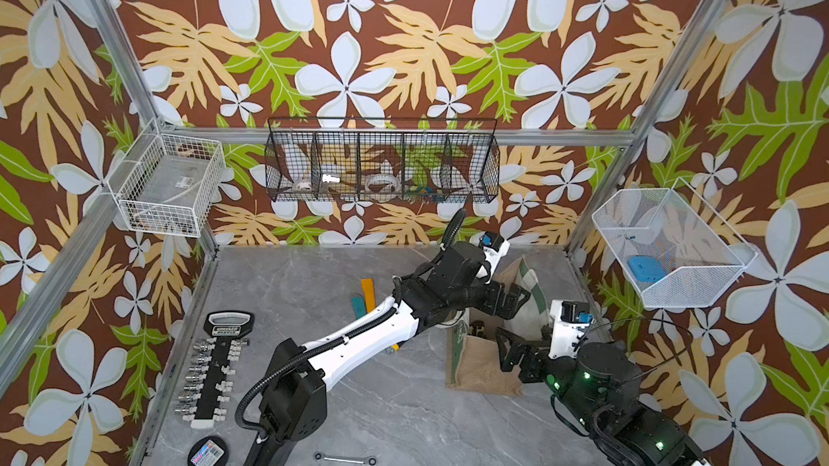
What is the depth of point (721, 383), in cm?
72.0
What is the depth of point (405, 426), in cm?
87.5
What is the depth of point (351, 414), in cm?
88.8
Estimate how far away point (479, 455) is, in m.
0.83
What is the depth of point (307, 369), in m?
0.53
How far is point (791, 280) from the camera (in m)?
0.60
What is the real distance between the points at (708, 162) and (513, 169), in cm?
41.3
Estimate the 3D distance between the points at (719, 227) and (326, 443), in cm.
90.5
